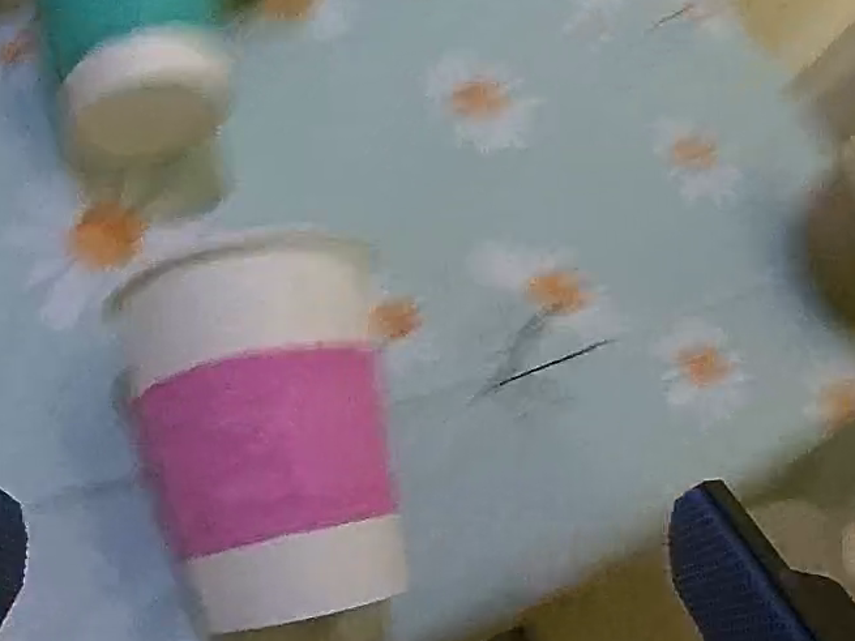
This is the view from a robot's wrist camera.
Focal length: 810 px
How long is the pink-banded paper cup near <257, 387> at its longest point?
9.2 cm
